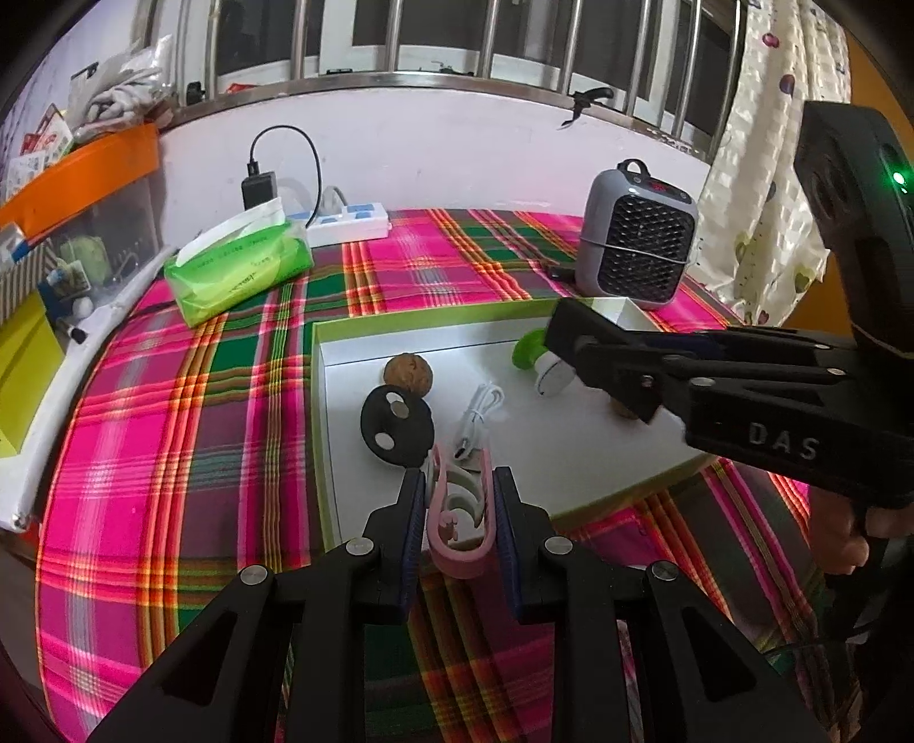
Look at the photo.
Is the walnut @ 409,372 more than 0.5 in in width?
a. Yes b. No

a.

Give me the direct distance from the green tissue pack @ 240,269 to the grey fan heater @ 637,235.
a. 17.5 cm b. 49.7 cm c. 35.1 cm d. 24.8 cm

c.

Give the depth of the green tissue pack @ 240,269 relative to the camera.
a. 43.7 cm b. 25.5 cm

b.

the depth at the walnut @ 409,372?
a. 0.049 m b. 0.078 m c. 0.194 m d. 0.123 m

c.

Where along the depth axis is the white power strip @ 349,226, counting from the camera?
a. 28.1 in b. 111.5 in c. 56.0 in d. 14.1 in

d.

